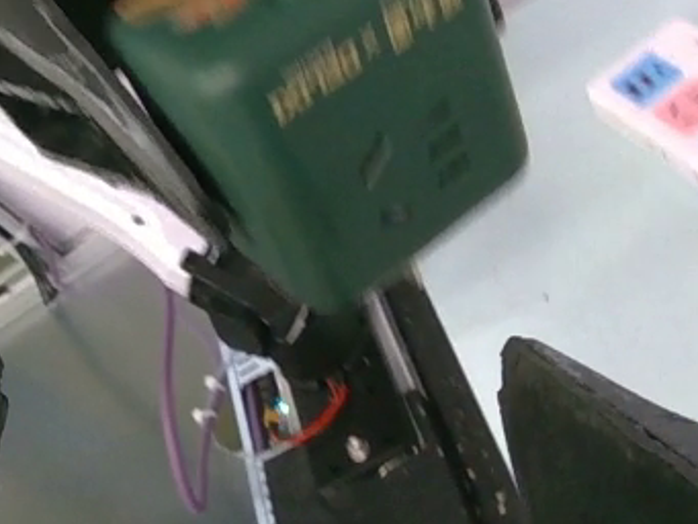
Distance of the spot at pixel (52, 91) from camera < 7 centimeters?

no

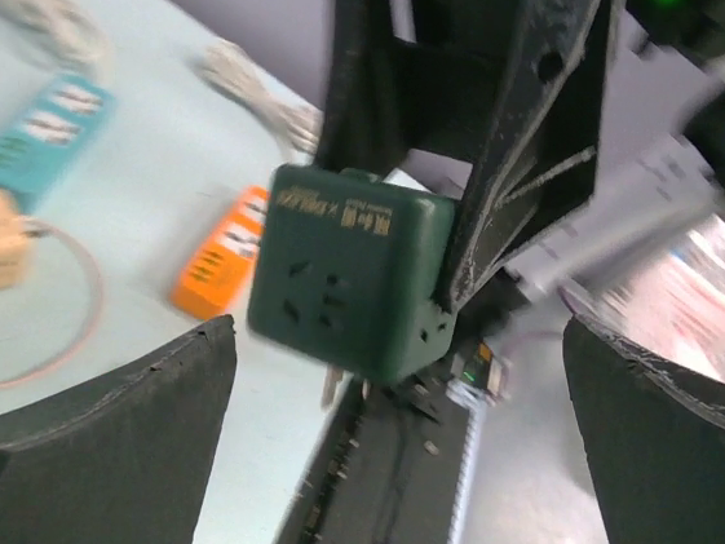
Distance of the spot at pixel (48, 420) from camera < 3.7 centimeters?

no

